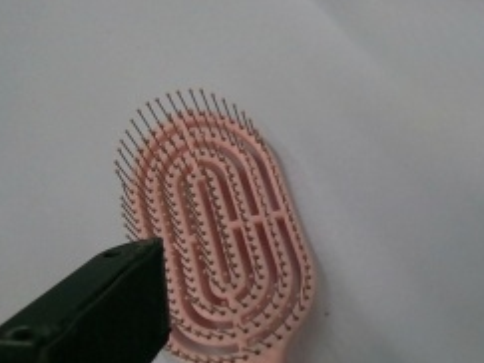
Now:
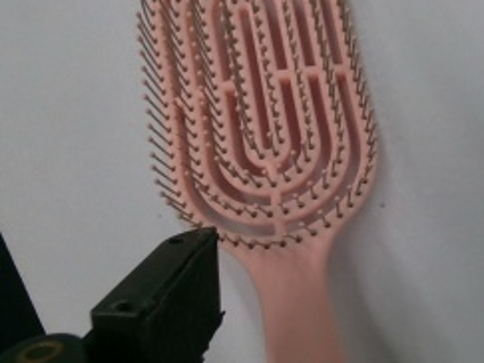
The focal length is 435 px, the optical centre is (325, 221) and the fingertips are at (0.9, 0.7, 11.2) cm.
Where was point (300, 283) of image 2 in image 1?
out of view
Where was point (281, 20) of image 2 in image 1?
[230, 185]
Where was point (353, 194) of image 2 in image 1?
[298, 309]
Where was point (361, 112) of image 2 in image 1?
[298, 244]
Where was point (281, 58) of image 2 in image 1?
[232, 212]
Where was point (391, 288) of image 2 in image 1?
out of view
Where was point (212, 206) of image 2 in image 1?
[187, 335]
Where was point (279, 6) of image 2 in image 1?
[227, 175]
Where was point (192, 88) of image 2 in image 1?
[165, 245]
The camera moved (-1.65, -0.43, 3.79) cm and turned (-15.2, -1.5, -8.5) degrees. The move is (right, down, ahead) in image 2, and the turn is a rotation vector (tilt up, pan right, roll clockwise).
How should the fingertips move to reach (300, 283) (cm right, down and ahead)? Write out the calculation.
Match in image 1: out of view, so can't triangulate
Depth by eye ≈ 13.1 cm
Right of the camera = (x − centre x) × depth / focal length = (300 − 325) × 13.1 / 435 = -0.8 cm
Down from the camera = (y − centre y) × depth / focal length = (283 − 221) × 13.1 / 435 = 1.9 cm
From the fingertips = (right, down, depth) − fingertips = (-0.8, 1.9, 13.1) − (0.9, 0.7, 11.2) = (-1.7, 1.2, 1.9) cm
Between the fingers? maybe
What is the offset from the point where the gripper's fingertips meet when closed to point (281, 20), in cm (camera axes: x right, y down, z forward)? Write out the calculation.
Match in image 1: (230, 185)
Lens distortion: small
Without the rotation = (230, 185) rotated by (15.2, 1.5, 8.5) degrees = (252, 50)
Shift in y = 50 − 20 = 30 px
Pixels from centre = 50 − 221 = -171 px
Depth = (focal length × move down − pixels from centre × move ahead) / shift = (435 × (-0.43) − (-171) × 3.79) / 30 = (-187.05 − (-648.09)) / 30 = 461.04 / 30 = 15.4 cm
Right of the camera = (x − centre x) × depth / focal length = (281 − 325) × 15.4 / 435 = -1.6 cm
Down from the camera = (y − centre y) × depth / focal length = (20 − 221) × 15.4 / 435 = -7.1 cm
From the fingertips = (right, down, depth) − fingertips = (-1.6, -7.1, 15.4) − (0.9, 0.7, 11.2) = (-2.5, -7.8, 4.2) cm
Between the fingers? no
